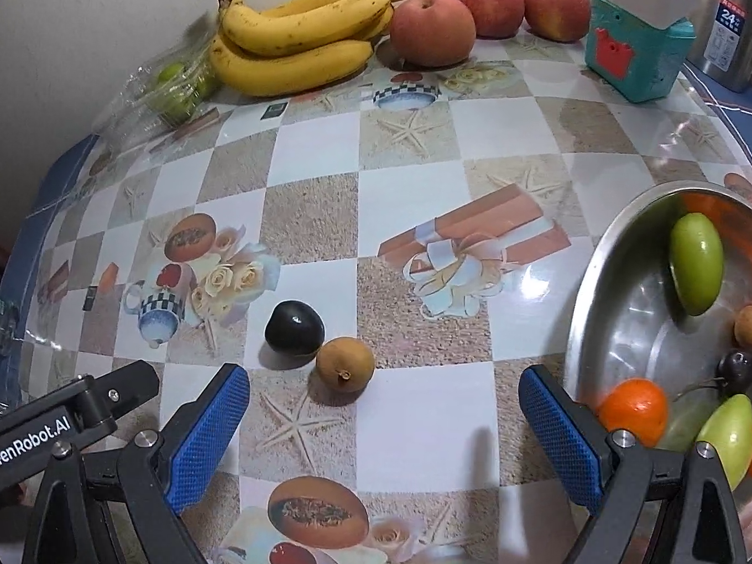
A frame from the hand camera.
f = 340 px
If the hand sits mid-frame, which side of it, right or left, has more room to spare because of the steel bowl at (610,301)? left
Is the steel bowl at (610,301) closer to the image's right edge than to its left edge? yes
